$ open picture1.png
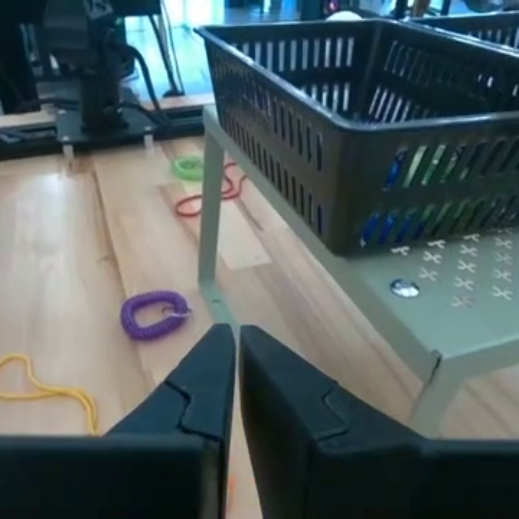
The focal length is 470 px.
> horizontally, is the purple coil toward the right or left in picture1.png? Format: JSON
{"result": "left"}
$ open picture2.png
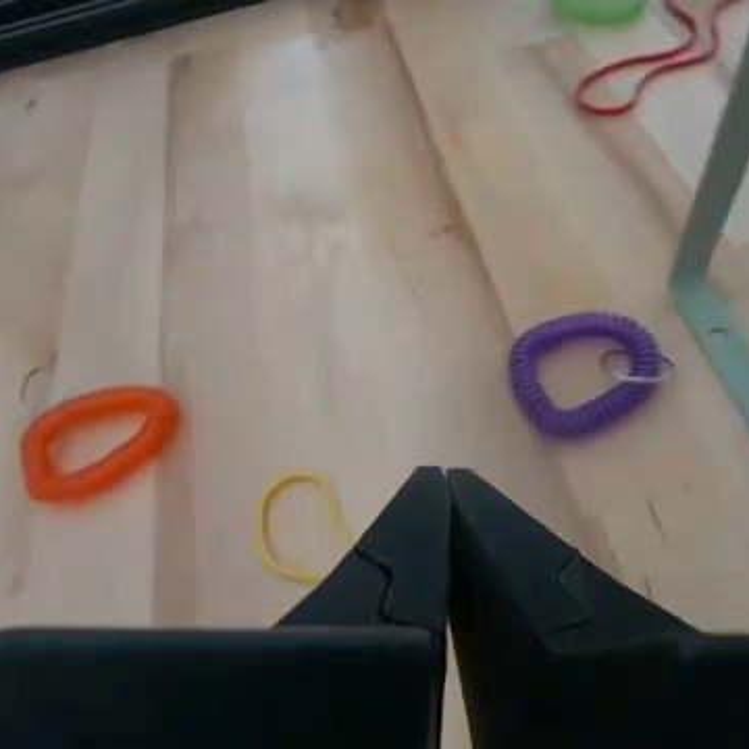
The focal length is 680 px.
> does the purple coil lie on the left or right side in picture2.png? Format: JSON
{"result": "right"}
